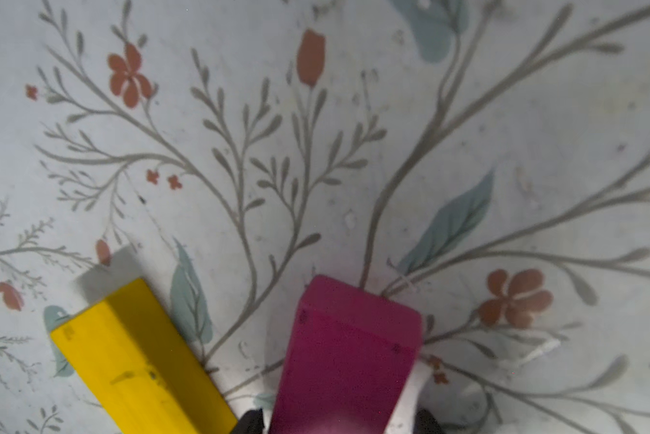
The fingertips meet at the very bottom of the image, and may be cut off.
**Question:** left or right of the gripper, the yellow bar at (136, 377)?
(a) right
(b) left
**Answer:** b

